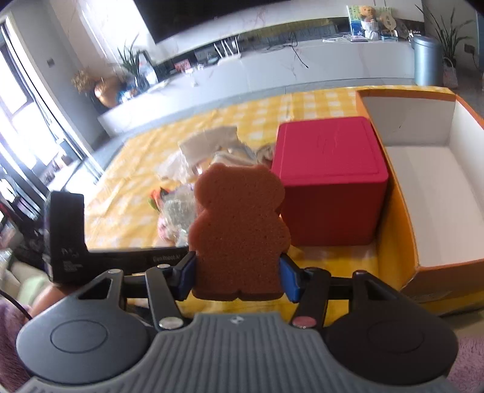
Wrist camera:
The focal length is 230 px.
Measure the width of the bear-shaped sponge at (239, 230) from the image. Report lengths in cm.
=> about 5.8 centimeters
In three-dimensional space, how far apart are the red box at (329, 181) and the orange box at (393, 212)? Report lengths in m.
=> about 0.070 meters
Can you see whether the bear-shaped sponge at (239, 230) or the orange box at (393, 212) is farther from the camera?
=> the orange box
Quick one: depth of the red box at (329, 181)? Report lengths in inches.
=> about 7.6 inches
